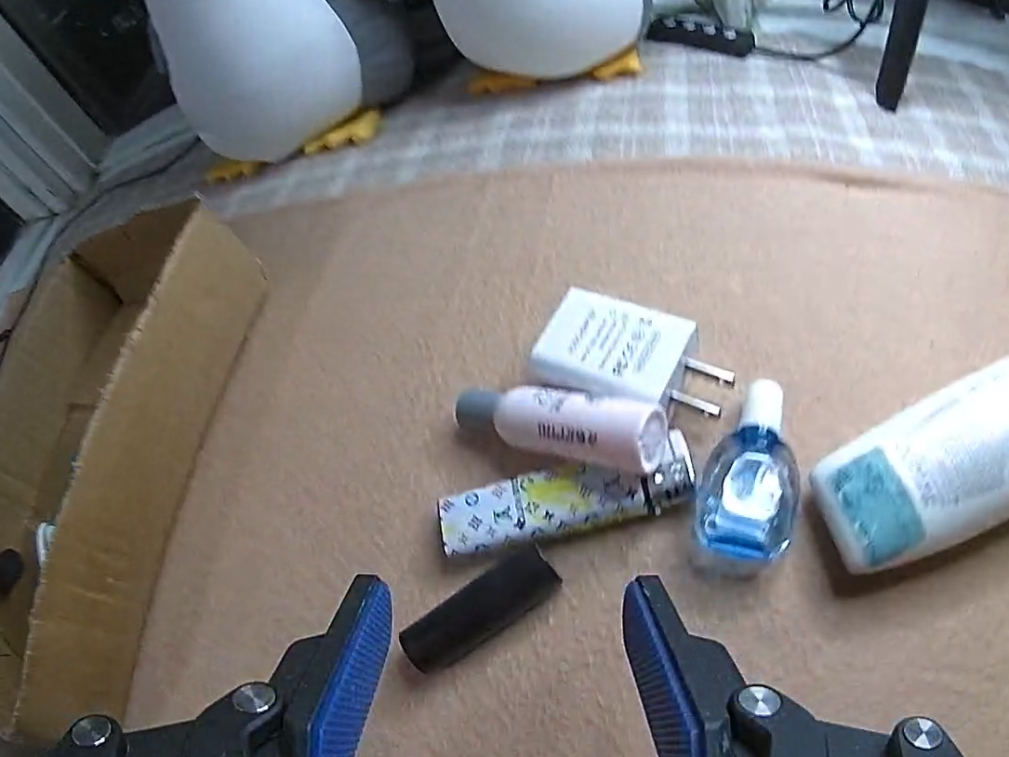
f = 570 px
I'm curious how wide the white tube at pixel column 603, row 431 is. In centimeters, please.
1.9 cm
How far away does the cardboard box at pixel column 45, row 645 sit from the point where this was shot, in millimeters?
156 mm
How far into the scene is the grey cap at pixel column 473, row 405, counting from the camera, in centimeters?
19.2 cm
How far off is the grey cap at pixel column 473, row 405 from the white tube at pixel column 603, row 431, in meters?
0.051 m
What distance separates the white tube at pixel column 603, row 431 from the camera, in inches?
6.3 in
